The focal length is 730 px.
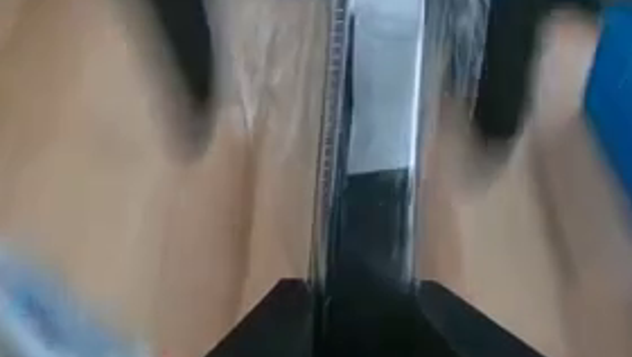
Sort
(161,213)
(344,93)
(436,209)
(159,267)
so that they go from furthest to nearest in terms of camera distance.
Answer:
(436,209)
(161,213)
(159,267)
(344,93)

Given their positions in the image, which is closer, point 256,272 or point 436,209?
point 256,272

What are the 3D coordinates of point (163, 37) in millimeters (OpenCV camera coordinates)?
(-22, -21, 108)

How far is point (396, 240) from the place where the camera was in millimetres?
89

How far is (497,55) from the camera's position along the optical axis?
11.8 cm

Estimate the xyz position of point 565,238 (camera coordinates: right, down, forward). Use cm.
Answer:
(11.6, 2.8, 34.6)

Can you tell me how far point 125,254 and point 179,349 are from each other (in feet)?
0.153

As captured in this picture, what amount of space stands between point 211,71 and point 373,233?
1.40 inches

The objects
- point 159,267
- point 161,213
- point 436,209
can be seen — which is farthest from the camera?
point 436,209

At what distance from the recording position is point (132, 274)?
0.909 feet

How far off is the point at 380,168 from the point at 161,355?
0.189 meters

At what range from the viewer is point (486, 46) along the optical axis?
0.388 ft

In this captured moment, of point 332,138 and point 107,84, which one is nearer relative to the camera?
point 332,138

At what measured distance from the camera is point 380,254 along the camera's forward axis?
0.089 m

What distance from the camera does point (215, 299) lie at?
27.7 cm

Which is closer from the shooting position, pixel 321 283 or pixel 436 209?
pixel 321 283

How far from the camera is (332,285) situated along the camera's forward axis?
89 millimetres

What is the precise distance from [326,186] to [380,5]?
23mm

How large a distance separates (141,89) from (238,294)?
4.99 inches

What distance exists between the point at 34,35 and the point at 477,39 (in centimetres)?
30.4

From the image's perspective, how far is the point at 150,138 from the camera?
0.332 metres

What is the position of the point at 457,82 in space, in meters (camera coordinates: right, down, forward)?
(0.022, -0.015, 0.117)

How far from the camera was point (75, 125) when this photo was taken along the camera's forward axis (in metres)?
0.327
